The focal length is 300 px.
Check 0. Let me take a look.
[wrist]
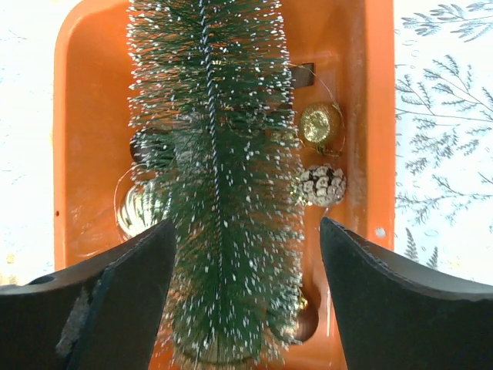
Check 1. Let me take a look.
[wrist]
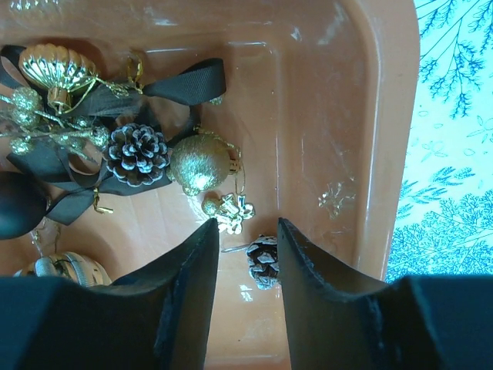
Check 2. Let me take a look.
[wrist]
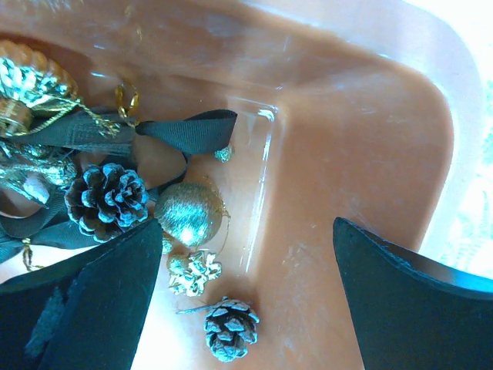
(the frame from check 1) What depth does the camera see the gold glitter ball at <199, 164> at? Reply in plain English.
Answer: Looking through the camera, the gold glitter ball at <199, 164> is about 18.3 centimeters away.
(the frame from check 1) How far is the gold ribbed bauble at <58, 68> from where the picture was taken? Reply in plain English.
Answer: The picture puts the gold ribbed bauble at <58, 68> at a depth of 16.4 centimeters.
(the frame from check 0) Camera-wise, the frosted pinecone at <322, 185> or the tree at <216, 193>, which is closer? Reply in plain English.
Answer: Of the frosted pinecone at <322, 185> and the tree at <216, 193>, the one in front from the camera's view is the tree.
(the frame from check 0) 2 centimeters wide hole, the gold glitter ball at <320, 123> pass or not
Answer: no
